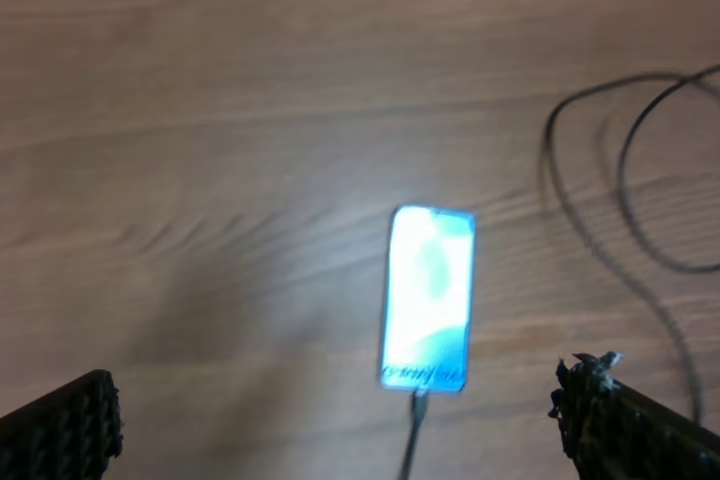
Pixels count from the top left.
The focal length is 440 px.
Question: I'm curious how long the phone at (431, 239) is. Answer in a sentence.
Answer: I'd guess 16.1 centimetres.

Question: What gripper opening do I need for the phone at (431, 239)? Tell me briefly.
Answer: Somewhere near 7.7 centimetres.

